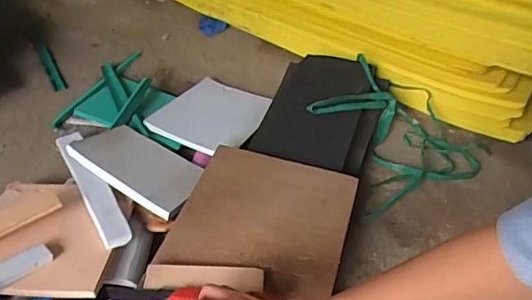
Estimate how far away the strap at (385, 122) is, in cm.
91.2
